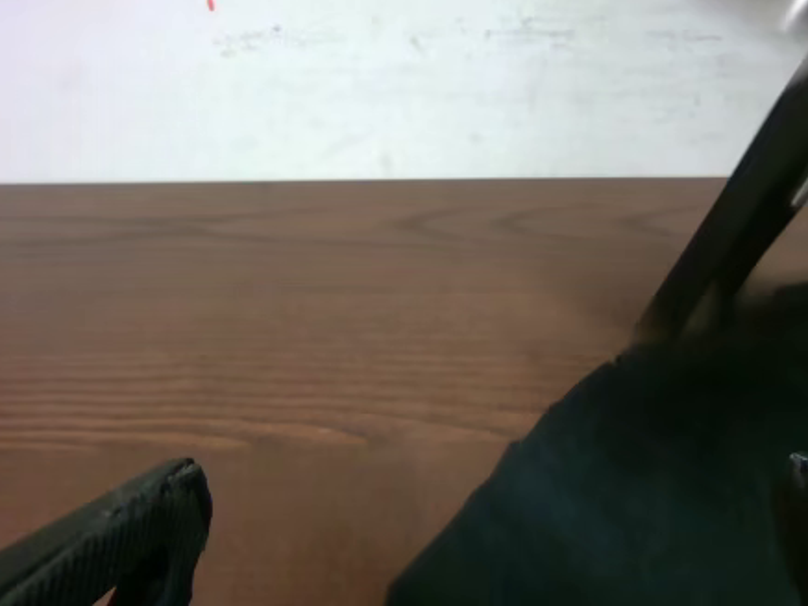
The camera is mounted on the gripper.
- how much do we translate the arm in the plane normal to the approach direction to target the dark fabric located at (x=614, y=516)
Measure in cm. A rough figure will do.
- right 6 cm; down 15 cm
- the depth at the dark fabric? Measure in cm. A rough figure will do.
- approx. 28 cm
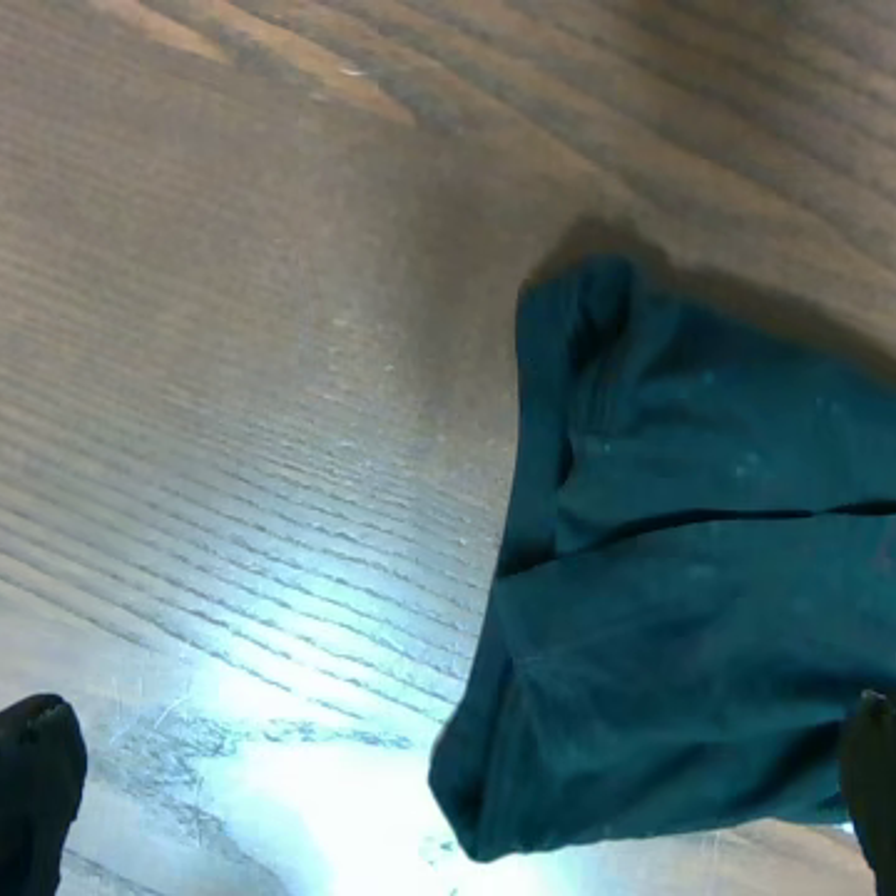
- the depth at the black garment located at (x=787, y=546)? Measure in cm. A rough figure will do.
- approx. 25 cm
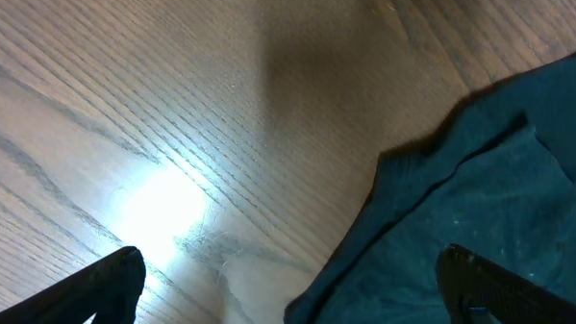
- the depth at the dark fabric located at (x=493, y=194)? Measure in cm. A rough figure will do.
- approx. 25 cm
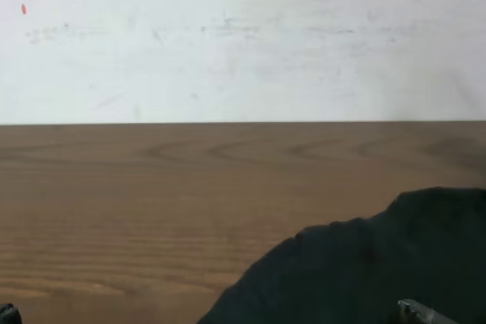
- the depth at the black garment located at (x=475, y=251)? Measure in cm. A rough figure will do.
- approx. 36 cm
